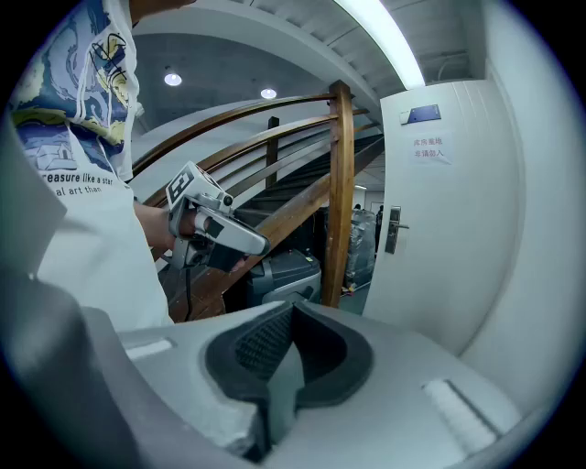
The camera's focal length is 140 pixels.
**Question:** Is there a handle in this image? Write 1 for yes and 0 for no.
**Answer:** 1

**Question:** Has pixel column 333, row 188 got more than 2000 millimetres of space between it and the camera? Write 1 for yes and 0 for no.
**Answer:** 0

